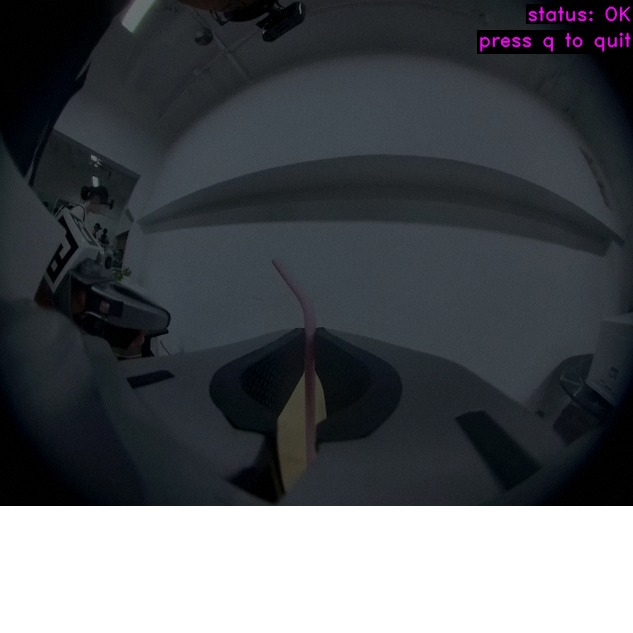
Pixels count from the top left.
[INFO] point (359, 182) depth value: 0.536 m
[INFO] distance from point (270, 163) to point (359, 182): 0.349 m
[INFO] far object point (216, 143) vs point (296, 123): point (216, 143)
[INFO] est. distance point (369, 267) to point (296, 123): 0.674 m
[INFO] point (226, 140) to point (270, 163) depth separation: 0.186 m
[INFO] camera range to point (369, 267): 0.486 m
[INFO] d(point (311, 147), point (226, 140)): 0.648 m
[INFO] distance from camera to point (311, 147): 0.464 m
